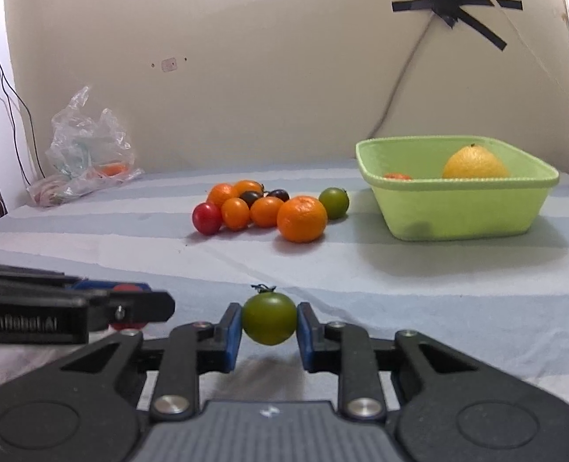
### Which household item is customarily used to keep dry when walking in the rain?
An umbrella

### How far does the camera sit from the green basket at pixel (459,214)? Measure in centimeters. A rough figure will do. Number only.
20

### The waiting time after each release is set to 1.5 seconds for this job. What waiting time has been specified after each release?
1.5 seconds

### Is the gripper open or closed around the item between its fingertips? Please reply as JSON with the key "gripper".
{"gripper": "closed"}

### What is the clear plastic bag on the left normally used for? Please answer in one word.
Carrying

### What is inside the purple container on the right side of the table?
The container is green rather than purple, and it holds some orange and yellowish round items.

